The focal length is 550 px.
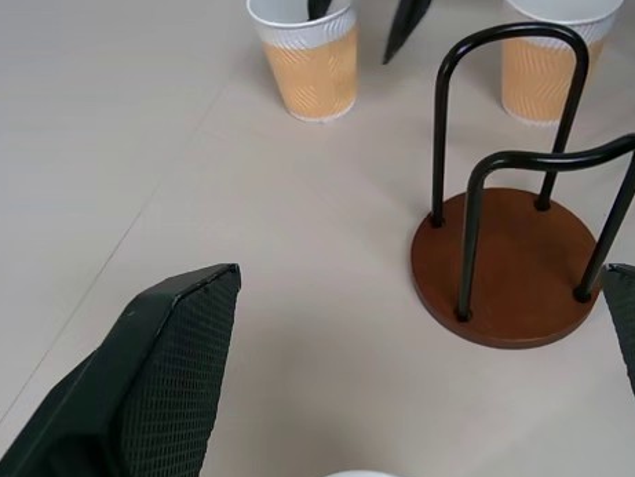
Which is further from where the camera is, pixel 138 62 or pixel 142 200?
pixel 138 62

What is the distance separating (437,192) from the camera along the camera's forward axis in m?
0.292

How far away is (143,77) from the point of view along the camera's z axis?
1.544 feet

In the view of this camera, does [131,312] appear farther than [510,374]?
No

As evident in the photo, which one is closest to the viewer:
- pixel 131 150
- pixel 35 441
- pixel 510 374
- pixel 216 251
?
pixel 35 441

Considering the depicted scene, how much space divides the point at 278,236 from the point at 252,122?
0.380ft

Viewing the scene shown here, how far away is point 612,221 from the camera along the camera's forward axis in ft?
0.722

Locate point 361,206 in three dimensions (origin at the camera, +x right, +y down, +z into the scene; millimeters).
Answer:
(28, -20, 345)

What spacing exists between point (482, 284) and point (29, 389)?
0.252 m

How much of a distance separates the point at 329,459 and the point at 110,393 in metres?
0.210

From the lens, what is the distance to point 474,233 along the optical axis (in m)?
0.225

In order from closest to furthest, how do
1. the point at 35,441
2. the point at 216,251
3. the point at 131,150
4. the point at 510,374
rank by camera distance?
1. the point at 35,441
2. the point at 510,374
3. the point at 216,251
4. the point at 131,150

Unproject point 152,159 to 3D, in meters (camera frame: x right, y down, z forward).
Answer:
(-0.119, -0.058, 0.405)

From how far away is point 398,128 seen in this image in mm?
384

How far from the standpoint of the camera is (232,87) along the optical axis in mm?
443

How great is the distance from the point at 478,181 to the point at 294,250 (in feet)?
0.504

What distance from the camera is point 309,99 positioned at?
1.262 ft

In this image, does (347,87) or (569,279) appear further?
(347,87)

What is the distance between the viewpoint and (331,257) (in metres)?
0.323

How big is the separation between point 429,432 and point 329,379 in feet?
0.183

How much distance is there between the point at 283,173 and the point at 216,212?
0.172 feet

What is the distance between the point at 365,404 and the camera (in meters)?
0.266

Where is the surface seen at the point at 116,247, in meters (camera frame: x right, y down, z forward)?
(-0.128, 0.006, 0.357)
